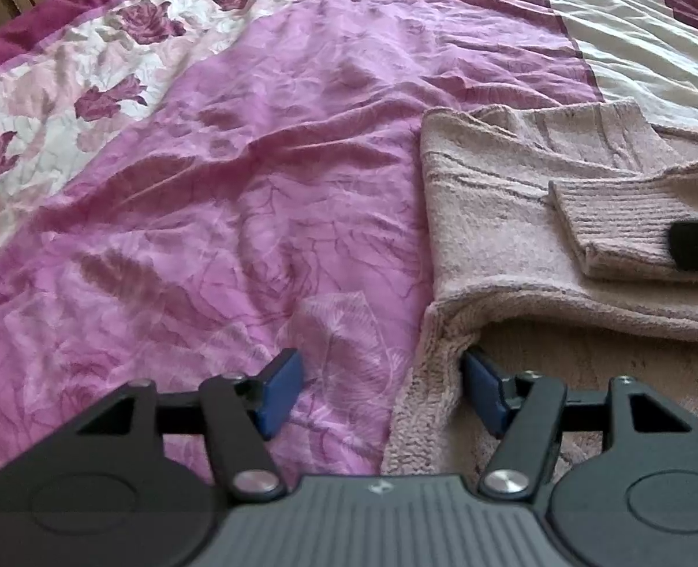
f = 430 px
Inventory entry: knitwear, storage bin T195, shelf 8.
The point at [550, 342] from the bedspread near [201, 157], distance? In centimetres, please. Digits only. -> 23.9
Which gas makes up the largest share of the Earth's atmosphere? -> Nitrogen.
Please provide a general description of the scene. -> A folded knitted garment in a pale pinkish-beige shade lies on a wrinkled cloth that is mainly purple-pink, with cream areas and floral patterning. A dark gripper with two blue-tipped fingers extends into view from the bottom edge.
What is the true 3D distance from the point at [59, 188] to the point at [103, 183]? In centimetres, please. Digits only. -> 5.2
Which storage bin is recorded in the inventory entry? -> The entry records storage bin T195.
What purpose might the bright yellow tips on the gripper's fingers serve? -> The tips of the gripper's fingers are blue rather than yellow.
how far is it the dusty-pink knit sweater near [497, 239] to the ribbed cuff near [617, 227]
In centimetres, please. Digits only. -> 6.2
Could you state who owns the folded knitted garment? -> The photo does not show who owns the knitted garment, so I cannot tell.
